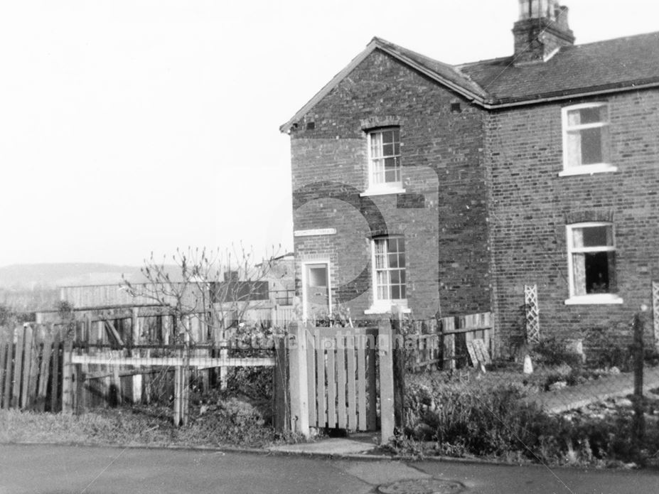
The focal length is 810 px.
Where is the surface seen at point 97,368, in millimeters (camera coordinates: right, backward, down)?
(-3689, -12895, 1935)

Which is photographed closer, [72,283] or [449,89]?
[449,89]

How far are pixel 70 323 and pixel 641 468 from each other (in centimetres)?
806

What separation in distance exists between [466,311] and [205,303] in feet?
22.8

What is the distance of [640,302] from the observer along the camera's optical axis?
18.4 metres

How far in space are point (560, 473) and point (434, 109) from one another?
13.8 m

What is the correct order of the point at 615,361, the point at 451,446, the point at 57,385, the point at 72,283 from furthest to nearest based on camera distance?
the point at 72,283 > the point at 615,361 > the point at 57,385 > the point at 451,446

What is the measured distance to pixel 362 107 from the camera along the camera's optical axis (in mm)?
21206

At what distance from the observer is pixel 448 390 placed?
10474 mm

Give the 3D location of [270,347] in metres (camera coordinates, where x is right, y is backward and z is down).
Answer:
(-0.75, -10.29, 1.27)

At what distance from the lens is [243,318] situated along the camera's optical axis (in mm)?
17807

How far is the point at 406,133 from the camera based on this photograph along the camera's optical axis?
20.6m

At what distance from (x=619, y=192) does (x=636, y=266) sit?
1.74 m

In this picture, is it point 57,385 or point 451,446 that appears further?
point 57,385

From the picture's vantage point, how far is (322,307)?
71.6ft

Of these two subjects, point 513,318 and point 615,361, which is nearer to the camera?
point 615,361

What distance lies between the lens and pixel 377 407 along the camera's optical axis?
1060 centimetres

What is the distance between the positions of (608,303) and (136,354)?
1153 centimetres

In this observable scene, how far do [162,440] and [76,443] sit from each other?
3.54 ft

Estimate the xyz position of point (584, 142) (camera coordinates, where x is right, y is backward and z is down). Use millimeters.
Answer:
(6079, -19331, -2489)

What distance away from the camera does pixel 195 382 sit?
13384mm

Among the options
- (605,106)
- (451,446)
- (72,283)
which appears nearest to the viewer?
(451,446)

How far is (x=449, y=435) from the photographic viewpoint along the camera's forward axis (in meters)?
8.77
